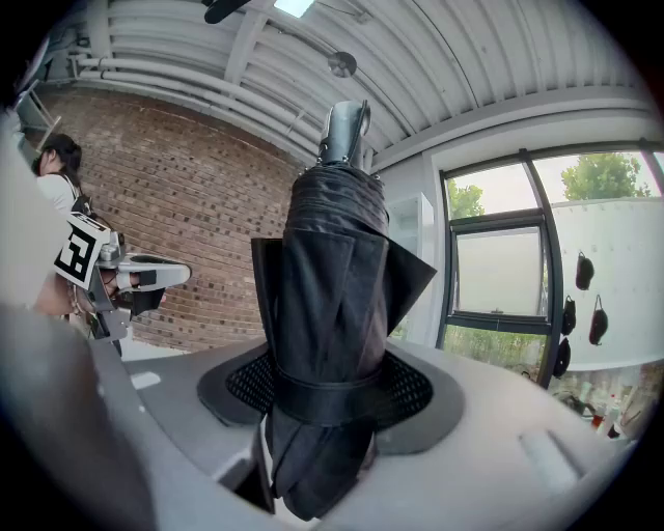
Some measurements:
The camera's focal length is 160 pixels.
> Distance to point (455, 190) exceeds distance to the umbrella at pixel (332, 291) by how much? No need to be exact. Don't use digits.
One hundred fifteen centimetres.
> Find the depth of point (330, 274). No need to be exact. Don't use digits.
Seven centimetres.
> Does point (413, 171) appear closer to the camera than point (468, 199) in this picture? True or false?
False.
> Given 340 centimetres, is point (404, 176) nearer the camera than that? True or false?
True.
